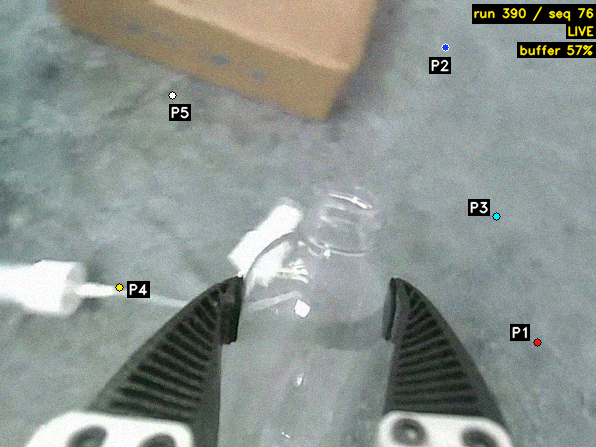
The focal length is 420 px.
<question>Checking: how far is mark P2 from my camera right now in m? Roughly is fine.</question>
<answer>0.26 meters</answer>
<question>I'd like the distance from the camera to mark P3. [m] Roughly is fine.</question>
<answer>0.24 meters</answer>
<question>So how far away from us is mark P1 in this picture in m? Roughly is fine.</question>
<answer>0.23 meters</answer>
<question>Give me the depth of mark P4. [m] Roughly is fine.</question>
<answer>0.22 meters</answer>
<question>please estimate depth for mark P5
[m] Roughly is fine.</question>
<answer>0.24 meters</answer>
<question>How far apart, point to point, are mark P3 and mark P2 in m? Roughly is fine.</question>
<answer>0.11 meters</answer>
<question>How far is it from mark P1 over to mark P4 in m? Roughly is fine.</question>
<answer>0.23 meters</answer>
